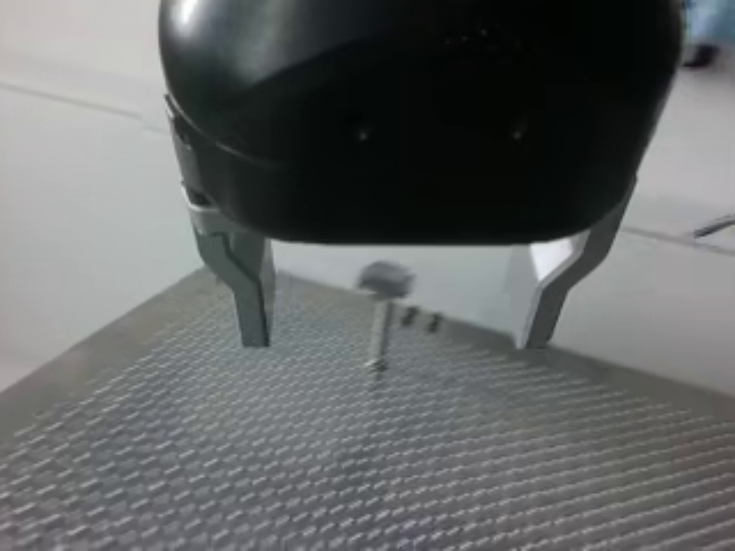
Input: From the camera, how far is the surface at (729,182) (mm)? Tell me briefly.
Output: In camera coordinates, the surface at (729,182) has a depth of 1215mm.
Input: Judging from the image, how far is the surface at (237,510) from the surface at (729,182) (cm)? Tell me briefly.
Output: The distance of the surface at (237,510) from the surface at (729,182) is about 107.1cm.
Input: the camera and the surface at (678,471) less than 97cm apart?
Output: yep
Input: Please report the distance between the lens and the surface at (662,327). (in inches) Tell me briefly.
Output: The surface at (662,327) appears at a camera distance of 46.2in.
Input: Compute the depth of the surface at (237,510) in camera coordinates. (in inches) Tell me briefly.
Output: The range from the camera to the surface at (237,510) is 18.5in.
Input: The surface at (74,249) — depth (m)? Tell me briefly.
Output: From the lens, the surface at (74,249) is about 1.529m away.
